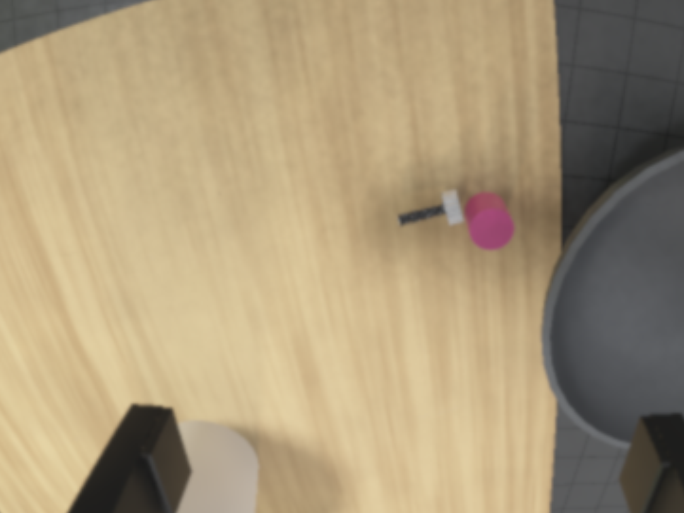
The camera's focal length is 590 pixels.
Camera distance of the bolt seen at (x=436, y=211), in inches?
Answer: Depth: 7.9 in.
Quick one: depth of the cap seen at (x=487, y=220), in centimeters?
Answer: About 19.1 cm from the camera.
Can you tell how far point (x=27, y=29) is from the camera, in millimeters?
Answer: Approximately 191 mm.
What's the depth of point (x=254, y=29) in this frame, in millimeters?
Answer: Estimated at 186 mm.
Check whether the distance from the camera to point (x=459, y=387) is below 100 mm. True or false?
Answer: False.
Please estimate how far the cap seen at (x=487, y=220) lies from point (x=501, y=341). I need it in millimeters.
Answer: approx 64 mm
